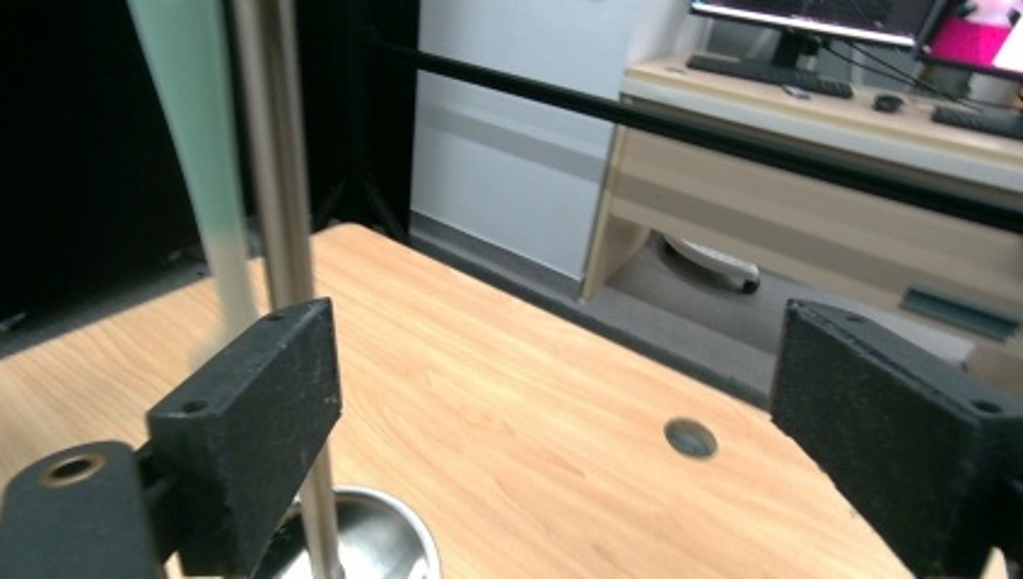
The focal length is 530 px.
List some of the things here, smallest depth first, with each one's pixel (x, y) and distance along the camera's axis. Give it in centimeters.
- metal pole: [266, 30], 16.3 cm
- silver metal bowl: [380, 536], 37.1 cm
- wooden desk: [529, 442], 46.4 cm
- metal pole: [918, 189], 86.0 cm
- wooden desk: [831, 237], 125.5 cm
- computer mouse: [884, 102], 127.3 cm
- black keyboard: [756, 71], 141.5 cm

